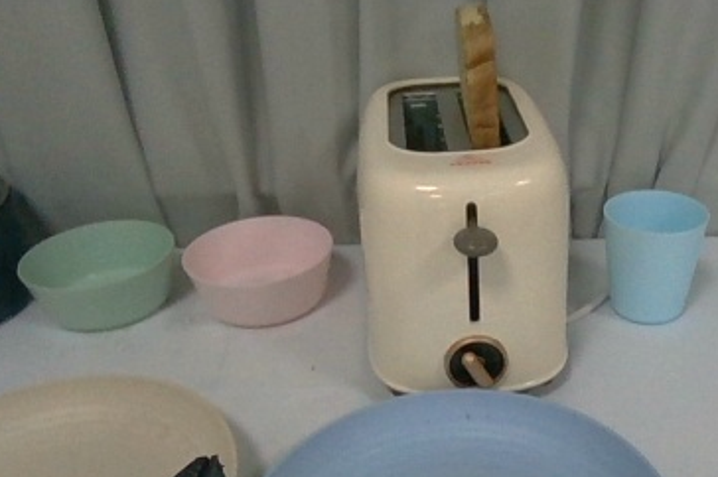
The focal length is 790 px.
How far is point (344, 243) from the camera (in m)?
0.712
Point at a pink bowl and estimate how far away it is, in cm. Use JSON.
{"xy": [229, 261], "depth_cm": 65.8}
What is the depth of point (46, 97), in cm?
61.8
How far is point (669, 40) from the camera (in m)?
0.592
